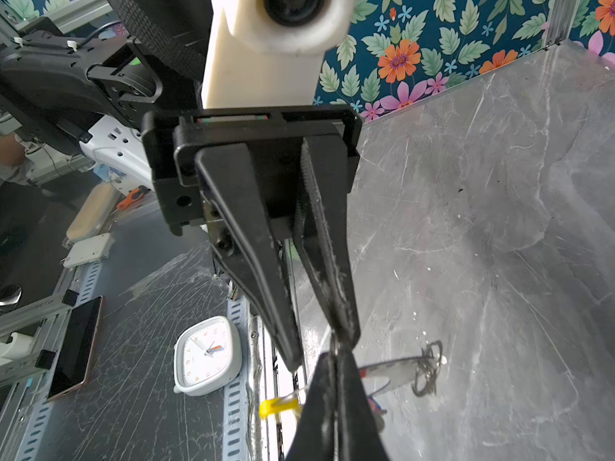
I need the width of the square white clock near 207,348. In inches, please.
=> 4.1 inches
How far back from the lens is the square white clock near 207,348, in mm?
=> 445 millimetres
